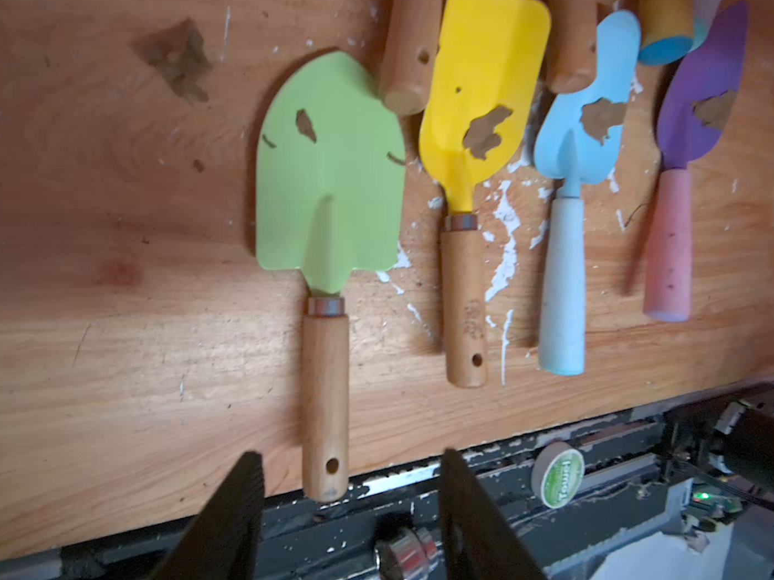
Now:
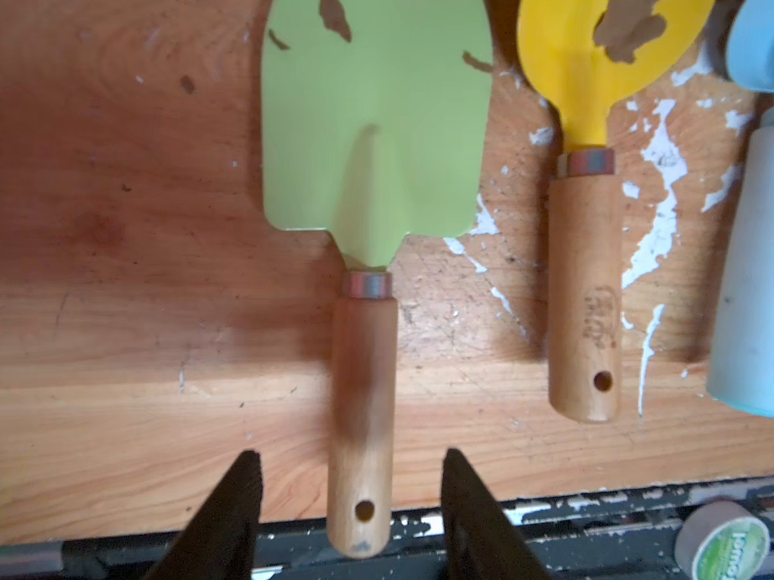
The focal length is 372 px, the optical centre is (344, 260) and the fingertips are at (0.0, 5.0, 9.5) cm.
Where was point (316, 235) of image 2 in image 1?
[289, 272]
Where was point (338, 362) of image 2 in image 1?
[307, 364]
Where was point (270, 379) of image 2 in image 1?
[252, 383]
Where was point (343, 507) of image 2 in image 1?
[316, 466]
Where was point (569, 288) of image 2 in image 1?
[455, 302]
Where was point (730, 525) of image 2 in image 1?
[560, 456]
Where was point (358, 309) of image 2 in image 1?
[322, 324]
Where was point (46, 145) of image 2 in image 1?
[82, 209]
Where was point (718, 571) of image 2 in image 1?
[556, 491]
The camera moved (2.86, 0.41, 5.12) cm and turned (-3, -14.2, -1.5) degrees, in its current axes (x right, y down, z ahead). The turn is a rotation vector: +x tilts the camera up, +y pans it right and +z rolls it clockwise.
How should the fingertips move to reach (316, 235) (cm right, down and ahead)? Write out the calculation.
In image 1: (289, 272)
Lens distortion: small
With the camera's turn undone = (289, 272) rotated by (3, 14.2, 1.5) degrees = (382, 252)
Shift in x = 382 - 316 = 66 px
Pixels from centre = 382 - 344 = 38 px
Depth = (focal length * move right - pixels from centre * move ahead) / shift = (372 * 2.86 - 38 * 5.12) / 66 = (1063.92 - 194.56) / 66 = 869.36 / 66 = 13.2 cm
Right of the camera = (x - centre x) * depth / focal length = (316 - 344) * 13.2 / 372 = -1.0 cm
Down from the camera = (y - centre y) * depth / focal length = (235 - 260) * 13.2 / 372 = -0.9 cm
From the fingertips = (right, down, depth) - fingertips = (-1.0, -0.9, 13.2) - (0.0, 5.0, 9.5) = (-1.0, -5.9, 3.7) cm
Between the fingers? no
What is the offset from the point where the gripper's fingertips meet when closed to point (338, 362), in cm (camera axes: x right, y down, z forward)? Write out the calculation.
In image 1: (307, 364)
Lens distortion: small
With the camera's turn undone = (307, 364) rotated by (3, 14.2, 1.5) degrees = (397, 344)
Shift in x = 397 - 338 = 59 px
Pixels from centre = 397 - 344 = 53 px
Depth = (focal length * move right - pixels from centre * move ahead) / shift = (372 * 2.86 - 53 * 5.12) / 59 = (1063.92 - 271.36) / 59 = 792.56 / 59 = 13.4 cm
Right of the camera ~ -0.2 cm
Down from the camera ~ 3.4 cm
From the fingertips = (right, down, depth) - fingertips = (-0.2, 3.4, 13.4) - (0.0, 5.0, 9.5) = (-0.2, -1.6, 3.9) cm
Between the fingers? no
